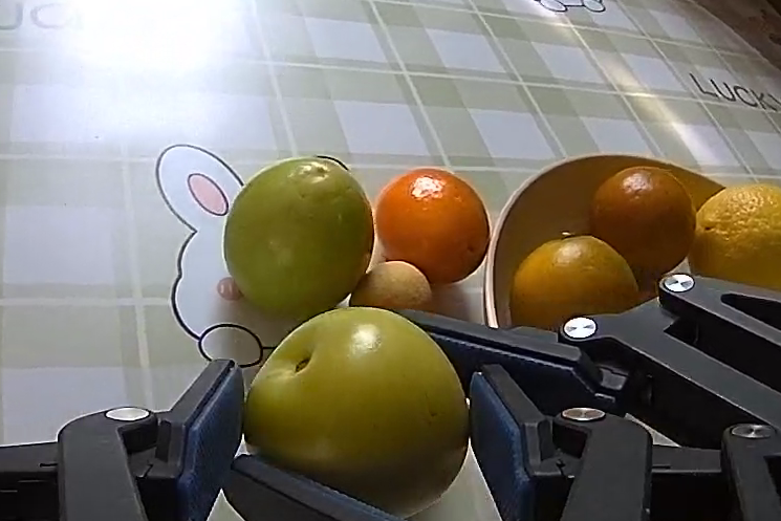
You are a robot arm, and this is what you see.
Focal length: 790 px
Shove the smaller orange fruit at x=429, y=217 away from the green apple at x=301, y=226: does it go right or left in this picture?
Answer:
Right.
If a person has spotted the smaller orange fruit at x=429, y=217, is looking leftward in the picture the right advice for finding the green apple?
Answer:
Yes.
